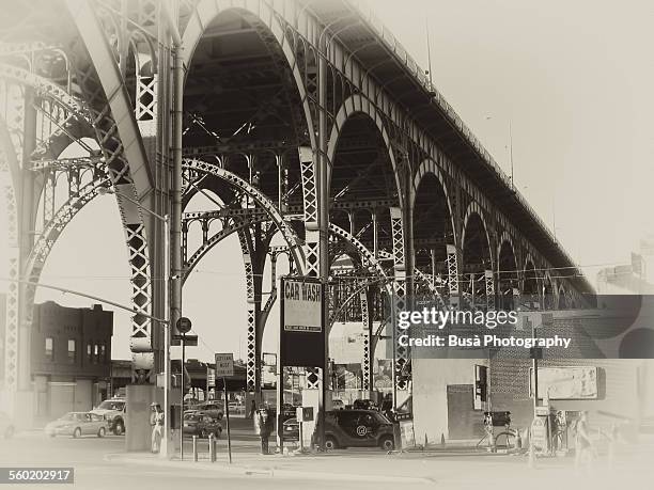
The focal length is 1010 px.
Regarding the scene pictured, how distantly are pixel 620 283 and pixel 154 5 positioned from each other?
115 feet

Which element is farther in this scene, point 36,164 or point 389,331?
point 389,331

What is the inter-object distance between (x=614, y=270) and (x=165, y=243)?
96.3ft

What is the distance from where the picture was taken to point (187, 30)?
29672mm

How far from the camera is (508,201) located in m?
75.9

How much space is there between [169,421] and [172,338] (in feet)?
7.97

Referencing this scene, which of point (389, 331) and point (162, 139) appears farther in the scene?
point (389, 331)

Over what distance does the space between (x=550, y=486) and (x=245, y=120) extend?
30.1m

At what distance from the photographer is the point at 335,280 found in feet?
203

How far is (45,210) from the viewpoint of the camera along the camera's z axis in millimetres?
42281

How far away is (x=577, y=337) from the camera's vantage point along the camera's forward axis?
40.2m

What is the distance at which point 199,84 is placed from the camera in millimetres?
43281

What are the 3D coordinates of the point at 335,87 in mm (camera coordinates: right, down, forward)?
(316, -6232, 39906)

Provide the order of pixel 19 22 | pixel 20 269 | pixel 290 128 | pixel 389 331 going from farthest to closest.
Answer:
pixel 389 331 → pixel 290 128 → pixel 20 269 → pixel 19 22

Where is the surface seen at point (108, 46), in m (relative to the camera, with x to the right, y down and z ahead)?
(-5.61, -5.11, 26.02)

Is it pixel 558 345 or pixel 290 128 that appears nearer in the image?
pixel 558 345

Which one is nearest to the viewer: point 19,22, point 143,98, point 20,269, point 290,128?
point 143,98

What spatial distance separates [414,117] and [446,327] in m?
13.7

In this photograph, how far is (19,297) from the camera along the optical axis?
39.7 metres

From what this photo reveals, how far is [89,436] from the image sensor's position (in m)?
48.8

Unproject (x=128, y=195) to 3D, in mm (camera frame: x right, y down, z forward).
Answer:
(-5395, -1338, 27562)

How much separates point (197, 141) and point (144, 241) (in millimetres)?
23815

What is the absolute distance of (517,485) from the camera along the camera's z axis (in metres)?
21.2
